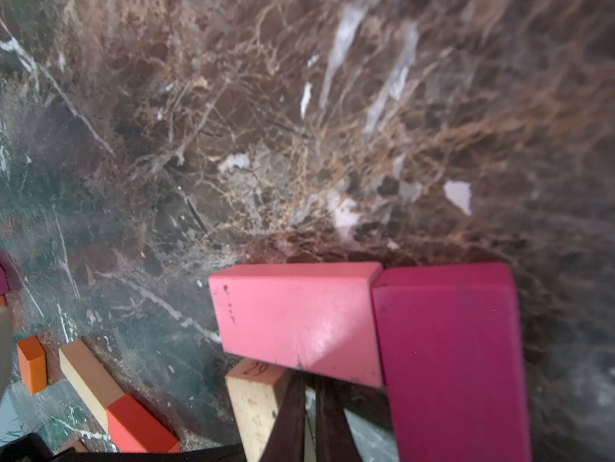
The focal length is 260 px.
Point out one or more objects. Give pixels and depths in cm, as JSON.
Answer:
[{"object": "magenta block", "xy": [450, 360], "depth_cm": 5.6}, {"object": "pink block", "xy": [293, 320], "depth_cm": 7.7}, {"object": "tan block", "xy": [254, 404], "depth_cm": 9.5}]

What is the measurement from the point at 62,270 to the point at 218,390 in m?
0.181

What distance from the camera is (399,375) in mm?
63

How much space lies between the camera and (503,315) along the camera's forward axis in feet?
0.165

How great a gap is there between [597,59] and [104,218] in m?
0.209

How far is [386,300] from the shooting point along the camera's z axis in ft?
0.202

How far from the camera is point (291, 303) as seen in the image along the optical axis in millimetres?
76

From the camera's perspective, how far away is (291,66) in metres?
0.079

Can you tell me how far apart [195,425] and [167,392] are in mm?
27

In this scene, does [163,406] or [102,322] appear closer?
[163,406]

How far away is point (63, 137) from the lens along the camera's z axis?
0.541ft

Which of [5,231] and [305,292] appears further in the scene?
[5,231]

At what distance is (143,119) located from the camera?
0.394ft

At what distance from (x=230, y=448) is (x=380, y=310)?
0.105 m

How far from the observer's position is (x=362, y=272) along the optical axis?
0.068m

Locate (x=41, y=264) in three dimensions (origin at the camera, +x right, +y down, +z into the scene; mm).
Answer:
(-240, 28, 234)

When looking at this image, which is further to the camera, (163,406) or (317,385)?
(163,406)

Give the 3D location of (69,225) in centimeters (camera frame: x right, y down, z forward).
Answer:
(-17.1, -0.4, 18.6)
